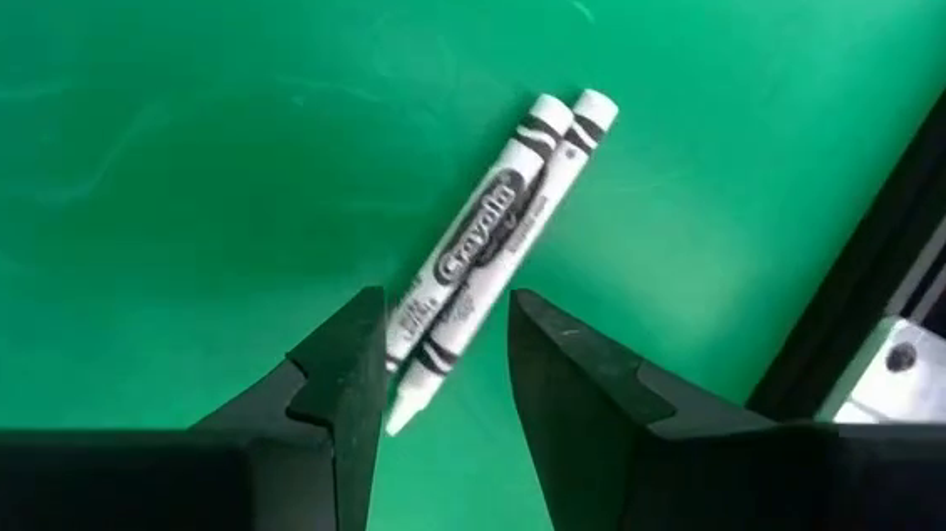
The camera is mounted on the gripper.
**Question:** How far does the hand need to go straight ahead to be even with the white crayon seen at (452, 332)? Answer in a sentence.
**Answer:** Moving straight along its axis, the tool tip reaches the level of the white crayon seen at (452, 332) after 1.4 centimetres.

